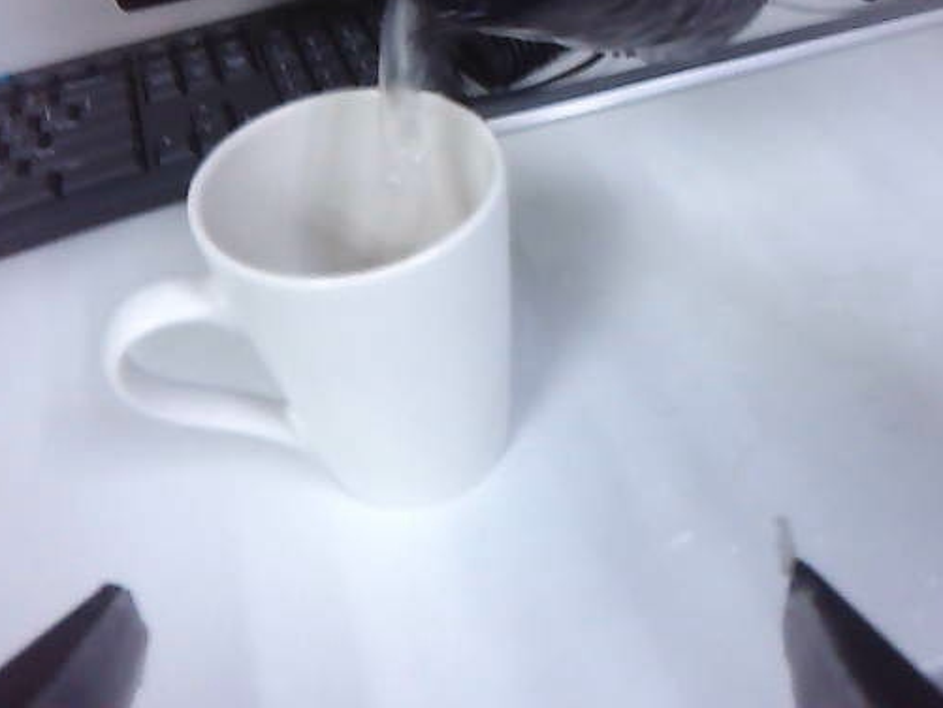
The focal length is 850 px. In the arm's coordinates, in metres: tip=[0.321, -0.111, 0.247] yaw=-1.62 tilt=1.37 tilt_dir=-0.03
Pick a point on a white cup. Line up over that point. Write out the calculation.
White cup: at (384, 407)
Where the gripper would land: below the image
Error right in the image ≈ -0.041 m
Error up in the image ≈ 0.109 m
Image right, in the arm's axes = (cos(yaw), sin(yaw)) = (cos(-1.62), sin(-1.62)) = (-0.049, -0.999)
Image up, in the arm's axes = (-sin(yaw), cos(yaw)) = (0.999, -0.049)
Move = error right · image right + error up · image up = -0.041 · (-0.049, -0.999) + 0.109 · (0.999, -0.049) = (0.111, 0.036) m
New position = tip + move = (0.321, -0.111) + (0.111, 0.036) = (0.432, -0.075) m
Length of the move = √(0.111² + 0.036²) = 0.117 m
Lined up before moving (within 0.02 m)? 0.117 ≥ 0.02, so no
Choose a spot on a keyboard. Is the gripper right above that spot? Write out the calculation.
Keyboard: at (34, 157)
Where the gripper would land: below the image
Error right in the image ≈ -0.241 m
Error up in the image ≈ 0.288 m
Image right, in the arm's axes = (cos(yaw), sin(yaw)) = (cos(-1.62), sin(-1.62)) = (-0.049, -0.999)
Image up, in the arm's axes = (-sin(yaw), cos(yaw)) = (0.999, -0.049)
Move = error right · image right + error up · image up = -0.241 · (-0.049, -0.999) + 0.288 · (0.999, -0.049) = (0.300, 0.227) m
New position = tip + move = (0.321, -0.111) + (0.300, 0.227) = (0.621, 0.116) m
Length of the move = √(0.300² + 0.227²) = 0.376 m
Lined up (within 0.02 m)? 0.376 ≥ 0.02, so no
